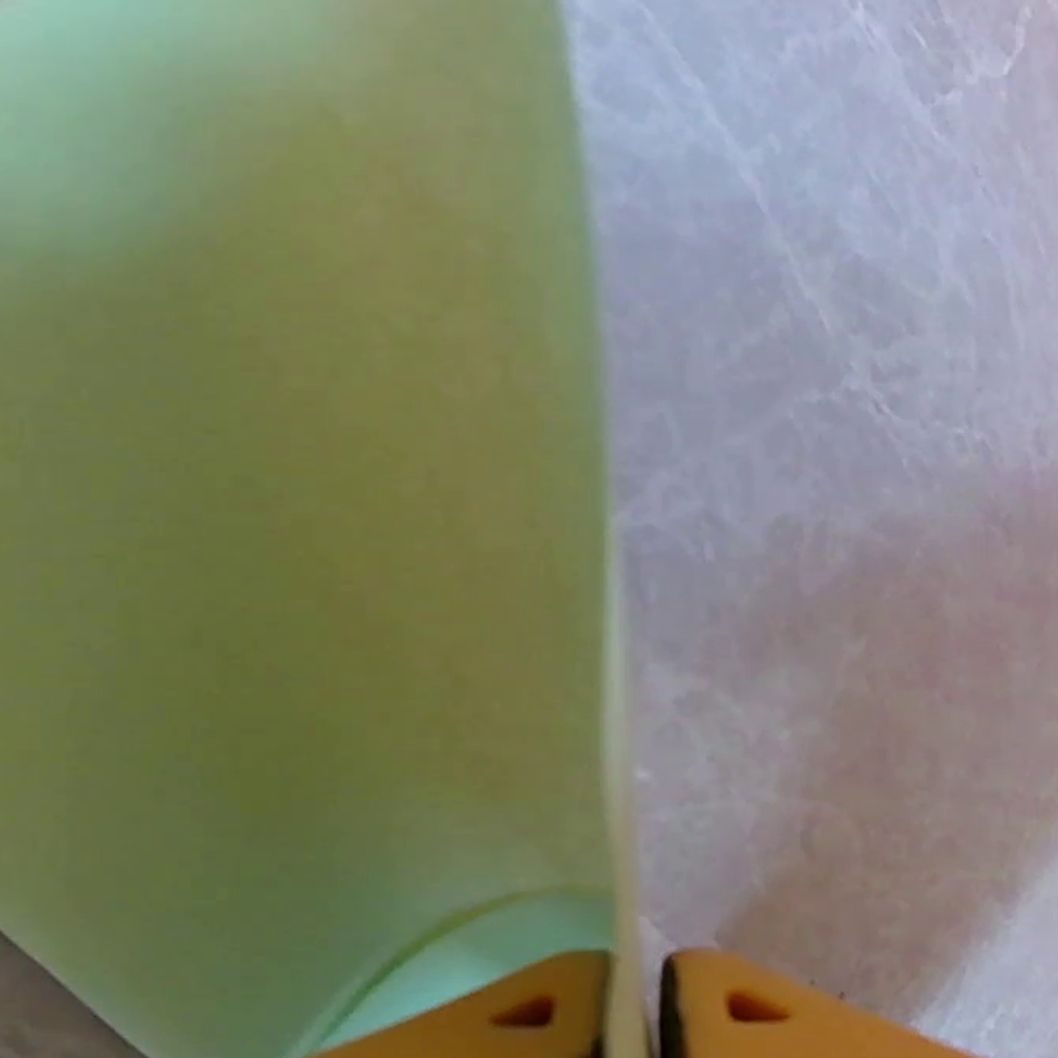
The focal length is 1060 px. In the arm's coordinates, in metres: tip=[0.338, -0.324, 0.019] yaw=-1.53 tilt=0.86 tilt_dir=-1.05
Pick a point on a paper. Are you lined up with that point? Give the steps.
Paper: at (111, 399)
Spot straight below the gripper: (411, 860)
Error right in the picture ≈ -0.029 m
Error up in the picture ≈ 0.051 m
Picture right, in the arm's axes = (cos(yaw), sin(yaw)) = (cos(-1.53), sin(-1.53)) = (0.041, -0.999)
Picture up, in the arm's axes = (-sin(yaw), cos(yaw)) = (0.999, 0.041)
Move = error right · picture right + error up · picture up = -0.029 · (0.041, -0.999) + 0.051 · (0.999, 0.041) = (0.050, 0.031) m
Goal = tip + move = (0.338, -0.324) + (0.050, 0.031) = (0.388, -0.293) m
Distance to move = √(0.050² + 0.031²) = 0.059 m
Lined up (within 0.02 m)? 0.059 ≥ 0.02, so no
